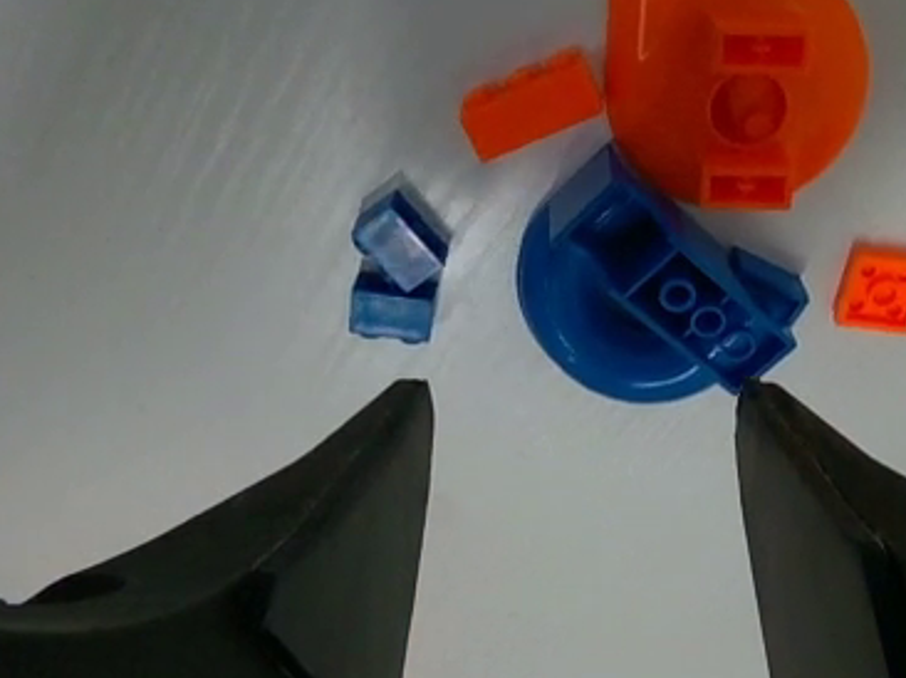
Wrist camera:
(1) Would turning the camera to the right make the round orange dish at 738,53 drift toward the edge of the frame?
Solution: no
(2) In normalised coordinates running from -1 at the left edge to +1 at the right edge, is the round orange dish at 738,53's horizontal coordinate positive or negative?
Solution: positive
